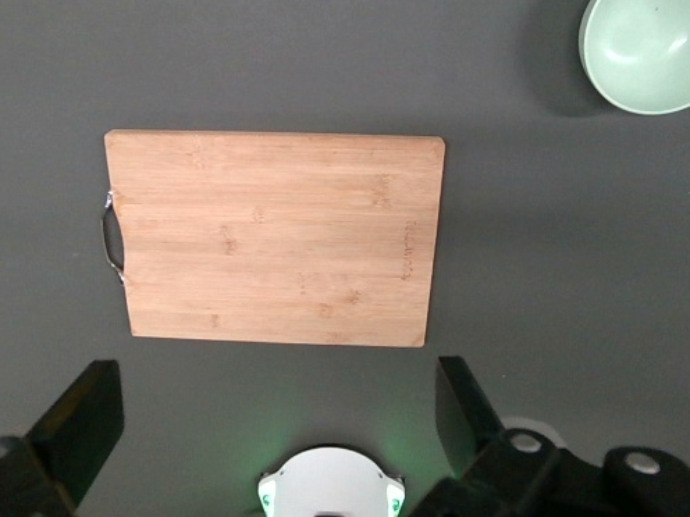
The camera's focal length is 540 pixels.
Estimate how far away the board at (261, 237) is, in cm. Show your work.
Physical size ≈ 32.4 cm
Edge pixels: (122, 234), (435, 242)
Apparent size = √((435 - 122)² + (242 - 234)²) = 313 px
Distance from the camera = focal length · physical size / apparent size = 540 · 32.4 / 313 = 55.9 cm
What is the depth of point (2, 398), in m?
0.663
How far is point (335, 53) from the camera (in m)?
0.499
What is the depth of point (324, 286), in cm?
57.4
